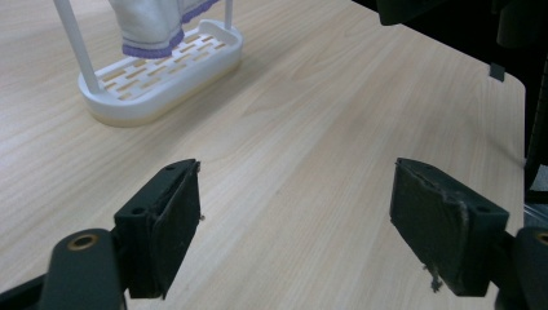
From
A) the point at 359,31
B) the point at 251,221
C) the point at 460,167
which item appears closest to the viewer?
the point at 251,221

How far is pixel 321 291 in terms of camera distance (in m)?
0.178

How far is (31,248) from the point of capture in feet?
0.529

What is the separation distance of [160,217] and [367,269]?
16.8 cm

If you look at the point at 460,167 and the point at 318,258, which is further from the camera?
the point at 460,167

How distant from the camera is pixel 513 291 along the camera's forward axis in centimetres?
5.8

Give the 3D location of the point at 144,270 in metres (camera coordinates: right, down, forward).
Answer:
(-0.031, 0.027, 0.066)

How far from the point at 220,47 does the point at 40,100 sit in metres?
0.168

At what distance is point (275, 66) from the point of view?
32.1cm

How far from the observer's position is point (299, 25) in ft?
1.288

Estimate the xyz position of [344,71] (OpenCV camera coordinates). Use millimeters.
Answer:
(86, -102, 342)

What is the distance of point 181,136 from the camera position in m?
0.233

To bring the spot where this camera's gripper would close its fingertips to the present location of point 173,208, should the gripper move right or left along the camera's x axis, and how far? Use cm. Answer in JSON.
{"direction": "left", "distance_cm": 3.7}

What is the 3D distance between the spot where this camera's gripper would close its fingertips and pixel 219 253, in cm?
9.8

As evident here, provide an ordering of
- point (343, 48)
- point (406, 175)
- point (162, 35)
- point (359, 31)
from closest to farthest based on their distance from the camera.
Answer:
point (406, 175) < point (162, 35) < point (343, 48) < point (359, 31)

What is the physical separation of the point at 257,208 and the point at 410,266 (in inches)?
4.61

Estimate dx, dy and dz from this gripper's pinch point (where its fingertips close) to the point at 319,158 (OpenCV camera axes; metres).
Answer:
(0.031, -0.005, 0.133)

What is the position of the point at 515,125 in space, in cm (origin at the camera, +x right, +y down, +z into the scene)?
(29.4, -3.6, 33.9)

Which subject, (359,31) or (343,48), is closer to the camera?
(343,48)

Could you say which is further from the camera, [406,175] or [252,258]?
[252,258]

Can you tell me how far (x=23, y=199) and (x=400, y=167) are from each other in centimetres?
21.9

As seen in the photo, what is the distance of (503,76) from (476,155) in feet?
0.697

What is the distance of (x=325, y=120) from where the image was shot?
11.01 inches

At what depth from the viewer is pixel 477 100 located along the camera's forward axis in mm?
360

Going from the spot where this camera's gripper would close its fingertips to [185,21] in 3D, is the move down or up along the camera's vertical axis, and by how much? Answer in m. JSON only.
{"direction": "up", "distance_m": 0.110}

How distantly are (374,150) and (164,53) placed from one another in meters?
0.196

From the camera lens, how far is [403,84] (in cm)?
35.0
